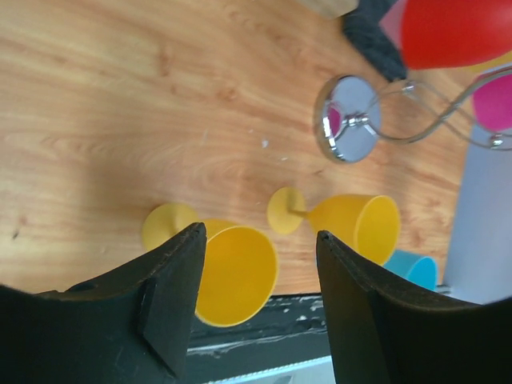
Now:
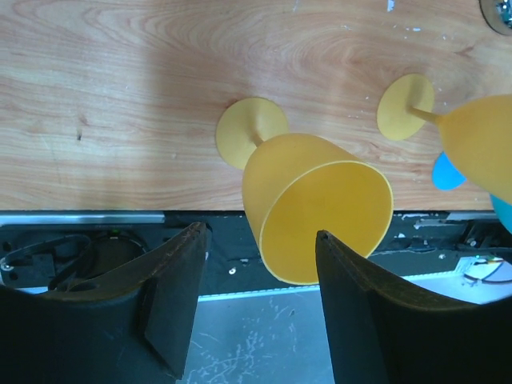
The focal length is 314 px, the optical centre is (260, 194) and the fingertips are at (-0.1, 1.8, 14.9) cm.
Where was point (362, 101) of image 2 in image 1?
[254, 205]
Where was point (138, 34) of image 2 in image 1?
[85, 155]
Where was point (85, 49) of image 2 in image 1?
[39, 164]
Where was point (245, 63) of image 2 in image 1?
[166, 178]
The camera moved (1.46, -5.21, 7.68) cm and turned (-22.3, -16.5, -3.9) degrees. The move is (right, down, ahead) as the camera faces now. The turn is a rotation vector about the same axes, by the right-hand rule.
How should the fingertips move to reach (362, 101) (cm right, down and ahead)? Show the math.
Match in image 1: (254, 205)
Lens distortion: small
Without the rotation = (254, 205) rotated by (22.3, 16.5, 3.9) degrees = (354, 78)
Shift in y = 78 − 101 = -23 px
Pixels from centre = 78 − 194 = -116 px
Depth = (focal length × move down − pixels from centre × move ahead) ÷ shift = (314 × (-5.21) − (-116) × 7.68) ÷ (-23) = (-1635.94 − (-890.88)) ÷ (-23) = -745.06 ÷ (-23) = 32.4 cm
Right of the camera = (x − centre x) × depth ÷ focal length = (362 − 260) × 32.4 ÷ 314 = 10.5 cm
Down from the camera = (y − centre y) × depth ÷ focal length = (101 − 194) × 32.4 ÷ 314 = -9.6 cm
Offset = (right, down, depth) − fingertips = (10.5, -9.6, 32.4) − (-0.1, 1.8, 14.9) = (10.6, -11.4, 17.5) cm
Would the fingertips close on that exact spot? no
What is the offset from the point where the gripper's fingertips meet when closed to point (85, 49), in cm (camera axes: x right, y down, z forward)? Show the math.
Match in image 1: (39, 164)
Lens distortion: small
Without the rotation = (39, 164) rotated by (22.3, 16.5, 3.9) degrees = (144, 31)
Shift in x = 144 − 85 = 59 px
Pixels from centre = 144 − 260 = -116 px
Depth = (focal length × move right − pixels from centre × move ahead) ÷ shift = (314 × 1.46 − (-116) × 7.68) ÷ 59 = (458.44 − (-890.88)) ÷ 59 = 1349.32 ÷ 59 = 22.9 cm
Right of the camera ≈ -13.0 cm
Down from the camera ≈ -10.8 cm
Offset = (right, down, depth) − fingertips = (-13.0, -10.8, 22.9) − (-0.1, 1.8, 14.9) = (-12.9, -12.6, 8.0) cm
Would the fingertips close on that exact spot? no
